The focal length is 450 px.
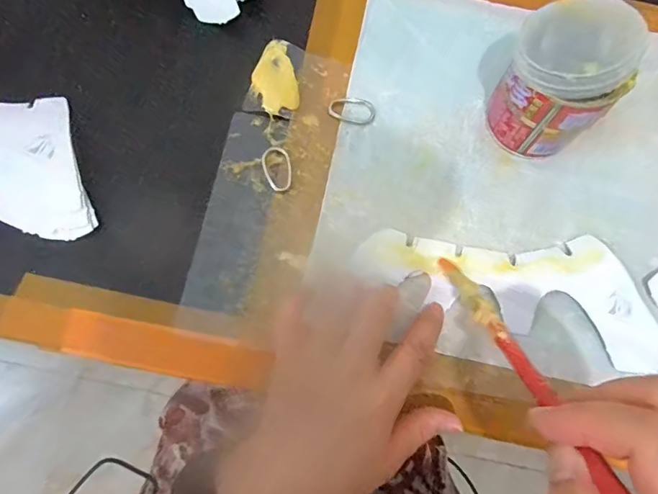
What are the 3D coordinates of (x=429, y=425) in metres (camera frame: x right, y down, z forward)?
(0.058, 0.104, 0.264)

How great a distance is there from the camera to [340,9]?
354 millimetres

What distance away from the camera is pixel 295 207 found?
317 millimetres

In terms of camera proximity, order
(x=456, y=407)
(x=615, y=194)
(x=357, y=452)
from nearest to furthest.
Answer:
(x=357, y=452), (x=456, y=407), (x=615, y=194)

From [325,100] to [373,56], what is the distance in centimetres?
5.2

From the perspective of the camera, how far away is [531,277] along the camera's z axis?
0.984ft

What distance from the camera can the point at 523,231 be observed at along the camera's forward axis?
313 mm

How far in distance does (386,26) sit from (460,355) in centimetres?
24.9

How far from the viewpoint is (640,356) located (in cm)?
29.2

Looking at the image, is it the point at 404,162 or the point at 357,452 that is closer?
the point at 357,452

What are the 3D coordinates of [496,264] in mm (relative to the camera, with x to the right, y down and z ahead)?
(112, 12, 304)

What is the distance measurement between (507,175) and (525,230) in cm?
4.2

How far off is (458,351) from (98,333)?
0.237 metres

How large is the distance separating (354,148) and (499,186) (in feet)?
0.348

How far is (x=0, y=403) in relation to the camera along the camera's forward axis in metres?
1.023

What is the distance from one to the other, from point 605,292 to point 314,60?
0.260 metres

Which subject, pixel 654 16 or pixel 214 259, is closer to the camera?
pixel 214 259

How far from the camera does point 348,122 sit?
0.330 metres

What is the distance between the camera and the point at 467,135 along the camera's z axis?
32.9cm

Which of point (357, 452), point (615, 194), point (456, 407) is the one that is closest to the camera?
point (357, 452)

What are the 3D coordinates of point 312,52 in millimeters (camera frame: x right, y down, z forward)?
(-12, -148, 344)

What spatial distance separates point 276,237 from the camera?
311mm

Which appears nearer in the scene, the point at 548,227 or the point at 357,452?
the point at 357,452
